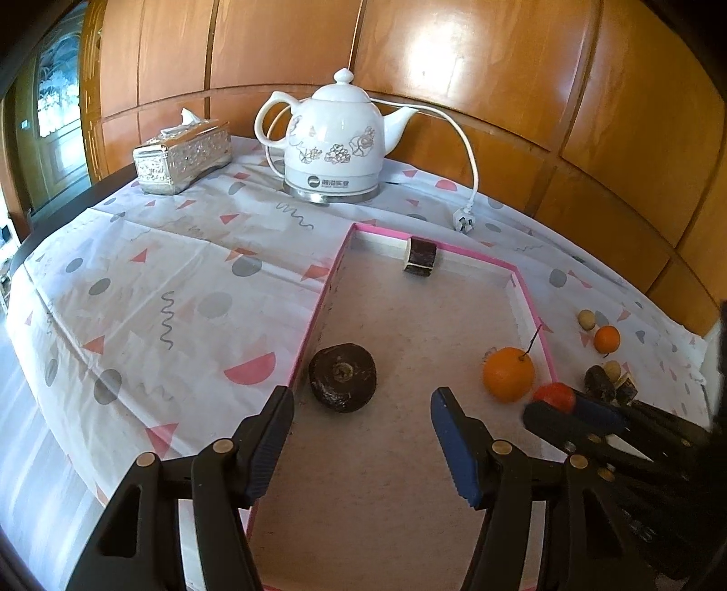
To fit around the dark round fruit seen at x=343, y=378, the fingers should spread 4.0cm.
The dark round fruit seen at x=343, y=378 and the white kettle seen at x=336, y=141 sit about 29.7cm from each other.
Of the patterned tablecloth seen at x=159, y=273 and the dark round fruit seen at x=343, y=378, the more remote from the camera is the patterned tablecloth.
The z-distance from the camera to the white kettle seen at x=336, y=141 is 30.5cm.
